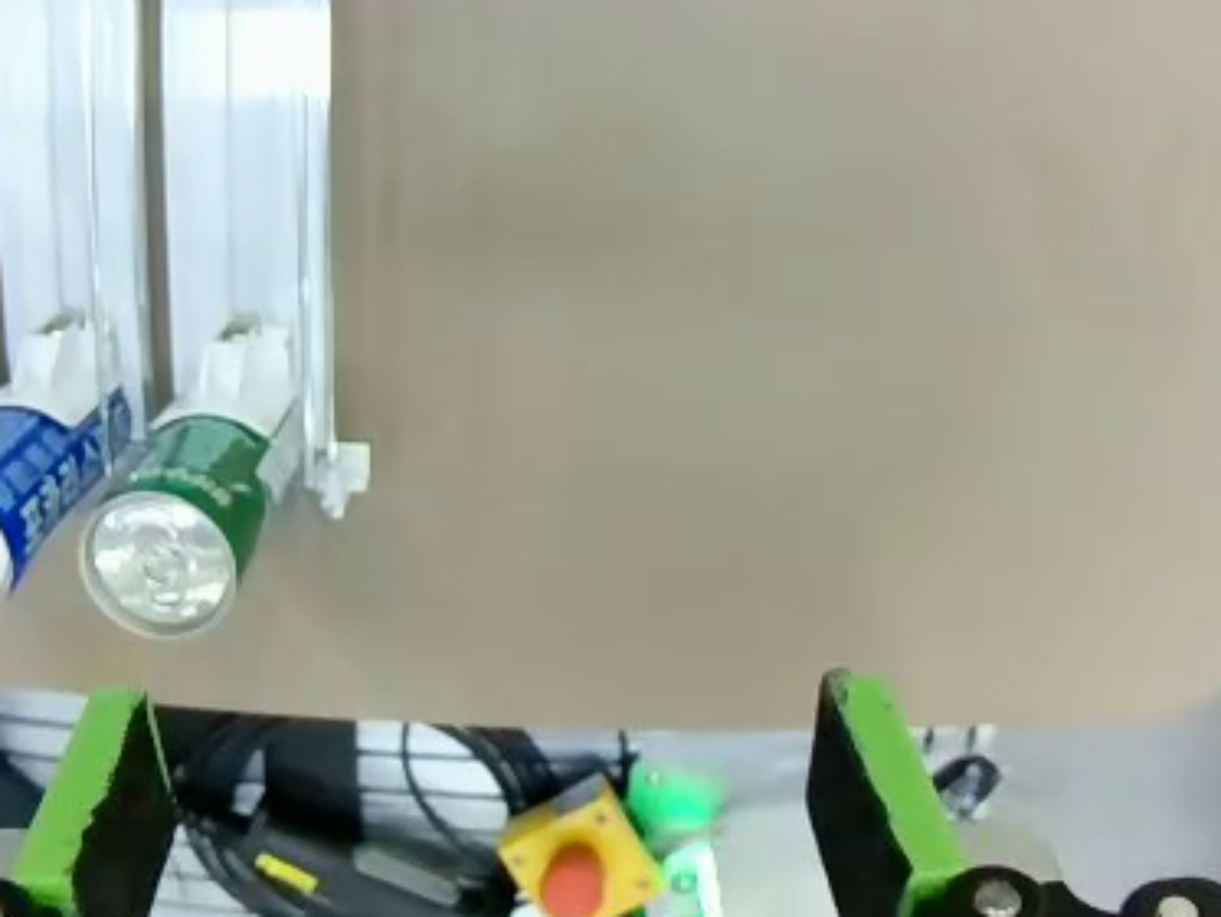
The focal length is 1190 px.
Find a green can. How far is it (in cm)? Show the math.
Position in the image: (175, 535)
Edges: (113, 495), (251, 555)
Span in pixels = √((251 - 113)² + (555 - 495)²) = 150 px
Real span ≈ 4.7 cm
Distance from the camera = focal length · real span / span in pixels = 1190 · 4.7 / 150 = 37.3 cm
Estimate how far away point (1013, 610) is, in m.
0.521
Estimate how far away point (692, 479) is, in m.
0.502
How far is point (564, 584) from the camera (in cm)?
51.7
